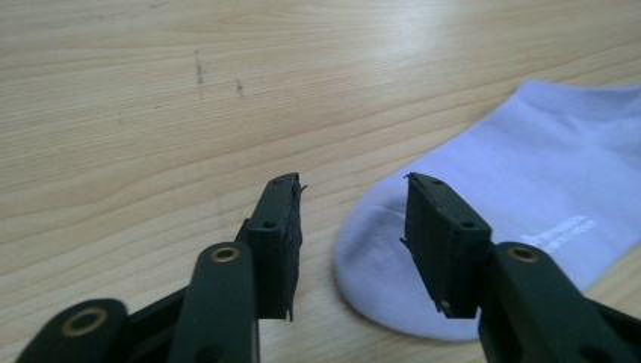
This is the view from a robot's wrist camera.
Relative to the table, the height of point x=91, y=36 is 0.0 cm.
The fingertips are 3.1 cm off the table.
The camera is 13.3 cm above the table.
